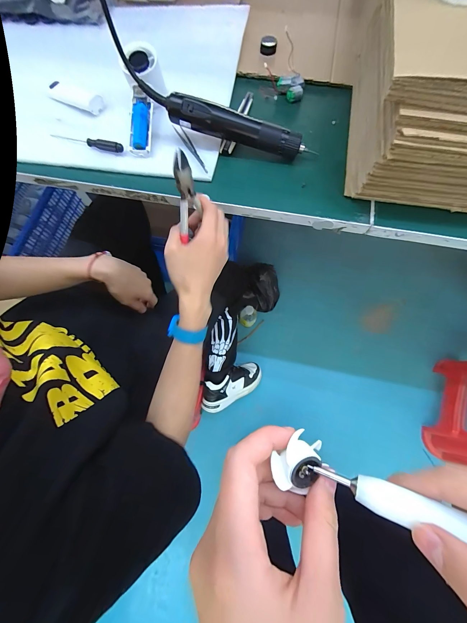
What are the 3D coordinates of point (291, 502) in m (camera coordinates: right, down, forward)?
(0.035, 0.116, 0.149)

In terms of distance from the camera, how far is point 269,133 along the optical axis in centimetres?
35.8

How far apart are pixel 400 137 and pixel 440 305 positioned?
0.964m

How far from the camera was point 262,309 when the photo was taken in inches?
40.35

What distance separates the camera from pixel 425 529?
0.107 meters

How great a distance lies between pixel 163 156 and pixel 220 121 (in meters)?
0.101

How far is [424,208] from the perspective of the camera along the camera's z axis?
1.142 ft

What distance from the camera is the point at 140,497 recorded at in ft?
0.773

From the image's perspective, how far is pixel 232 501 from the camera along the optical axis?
110 mm

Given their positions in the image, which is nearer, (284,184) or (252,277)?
(284,184)

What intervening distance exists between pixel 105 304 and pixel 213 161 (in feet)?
1.081

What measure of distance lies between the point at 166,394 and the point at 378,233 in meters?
0.377

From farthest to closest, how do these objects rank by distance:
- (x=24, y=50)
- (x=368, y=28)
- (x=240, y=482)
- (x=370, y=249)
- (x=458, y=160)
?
1. (x=370, y=249)
2. (x=24, y=50)
3. (x=368, y=28)
4. (x=458, y=160)
5. (x=240, y=482)

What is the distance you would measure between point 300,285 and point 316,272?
0.090 m

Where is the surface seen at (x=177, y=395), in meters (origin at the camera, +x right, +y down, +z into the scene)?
(-0.076, 0.113, 0.331)

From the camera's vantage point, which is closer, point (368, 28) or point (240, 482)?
point (240, 482)

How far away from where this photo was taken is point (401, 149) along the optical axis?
270mm

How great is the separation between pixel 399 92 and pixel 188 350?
36.6cm

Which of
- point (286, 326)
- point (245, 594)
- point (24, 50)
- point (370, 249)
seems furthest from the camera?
point (286, 326)

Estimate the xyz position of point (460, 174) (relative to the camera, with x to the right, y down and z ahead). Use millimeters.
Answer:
(265, -159, 286)

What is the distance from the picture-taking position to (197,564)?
4.22 inches

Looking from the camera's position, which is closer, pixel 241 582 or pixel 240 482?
pixel 241 582

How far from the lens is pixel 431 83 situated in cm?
22.8
